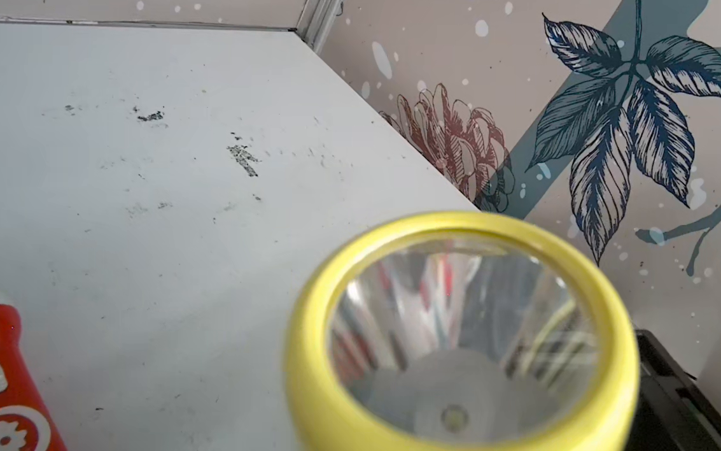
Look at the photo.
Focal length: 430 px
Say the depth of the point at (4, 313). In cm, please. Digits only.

27.9

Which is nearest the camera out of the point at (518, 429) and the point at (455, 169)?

point at (518, 429)

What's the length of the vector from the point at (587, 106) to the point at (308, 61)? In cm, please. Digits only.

44.9

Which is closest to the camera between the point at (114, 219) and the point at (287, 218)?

point at (114, 219)

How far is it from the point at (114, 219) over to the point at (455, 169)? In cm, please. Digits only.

51.3

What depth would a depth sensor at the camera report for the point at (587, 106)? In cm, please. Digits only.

57.6

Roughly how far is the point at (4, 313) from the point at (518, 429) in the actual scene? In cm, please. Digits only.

29.7

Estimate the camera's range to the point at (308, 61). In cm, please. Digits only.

72.1

